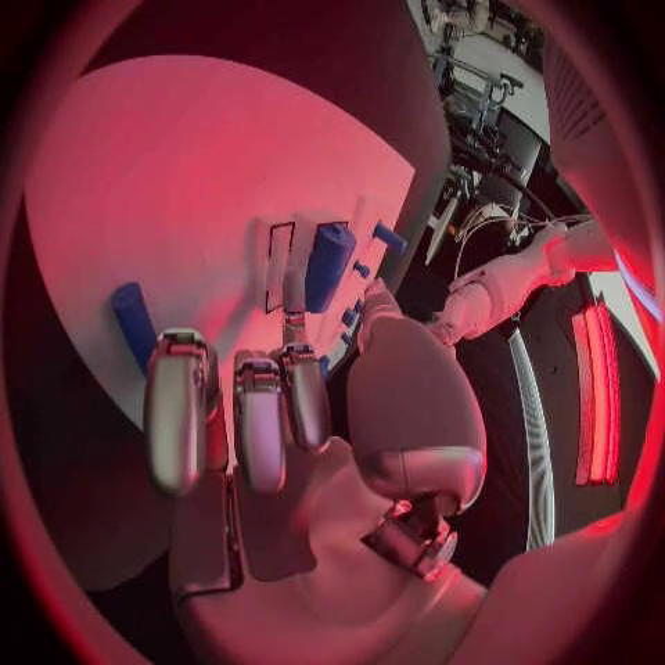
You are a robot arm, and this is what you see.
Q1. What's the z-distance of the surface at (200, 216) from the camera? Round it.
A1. About 3 in.

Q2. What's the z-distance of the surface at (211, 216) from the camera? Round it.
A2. About 3 in.

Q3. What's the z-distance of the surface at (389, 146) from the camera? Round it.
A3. About 6 in.

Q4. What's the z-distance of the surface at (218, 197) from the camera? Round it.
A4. About 3 in.

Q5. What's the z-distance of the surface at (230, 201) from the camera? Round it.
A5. About 3 in.

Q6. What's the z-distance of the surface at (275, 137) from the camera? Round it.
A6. About 3 in.

